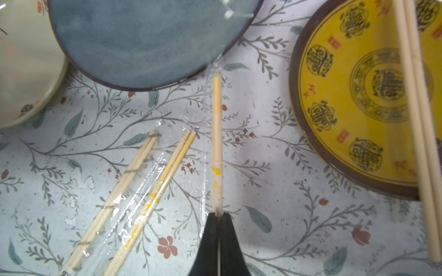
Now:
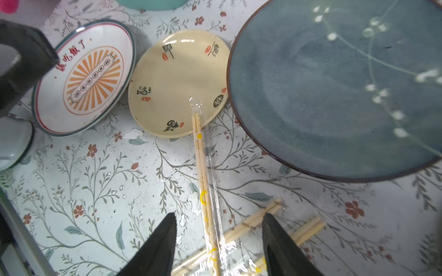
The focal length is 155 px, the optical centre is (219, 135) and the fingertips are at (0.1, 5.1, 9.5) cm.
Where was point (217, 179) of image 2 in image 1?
[94, 143]
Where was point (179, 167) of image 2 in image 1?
[53, 151]
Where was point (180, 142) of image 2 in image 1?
[45, 125]
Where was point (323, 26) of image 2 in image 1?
out of view
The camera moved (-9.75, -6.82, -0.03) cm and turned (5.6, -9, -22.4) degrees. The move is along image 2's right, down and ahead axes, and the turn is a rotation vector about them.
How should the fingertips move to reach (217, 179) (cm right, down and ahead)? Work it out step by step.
Same point in image 1: (94, 143)
Lens distortion: small
With the camera's turn undone = (94, 143) rotated by (-5.6, 9, 22.4) degrees = (133, 117)
Parallax in x = 133 - 217 = -84 px
Pixels from centre = 133 - 219 = -86 px
Depth = (focal length · move right - pixels from centre · move ahead) / parallax = (155 · (-9.75) - (-86) · (-0.03)) / (-84) = (-1511.25 - 2.58) / (-84) = -1513.83 / (-84) = 18.0 cm
Right of the camera ≈ -0.2 cm
Down from the camera ≈ 4.9 cm
Offset = (right, down, depth) - fingertips = (-0.2, 4.9, 18.0) - (0.1, 5.1, 9.5) = (-0.3, -0.2, 8.5) cm
Is that point where the fingertips would close? no
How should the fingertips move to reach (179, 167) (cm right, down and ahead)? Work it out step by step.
Same point in image 1: (53, 151)
Lens distortion: small
With the camera's turn undone = (53, 151) rotated by (-5.6, 9, 22.4) degrees = (101, 111)
Parallax in x = 101 - 179 = -78 px
Pixels from centre = 101 - 219 = -118 px
Depth = (focal length · move right - pixels from centre · move ahead) / parallax = (155 · (-9.75) - (-118) · (-0.03)) / (-78) = (-1511.25 - 3.54) / (-78) = -1514.79 / (-78) = 19.4 cm
Right of the camera ≈ -5.0 cm
Down from the camera ≈ 3.8 cm
Offset = (right, down, depth) - fingertips = (-5.0, 3.8, 19.4) - (0.1, 5.1, 9.5) = (-5.1, -1.3, 9.9) cm
Is that point where the fingertips would close? no
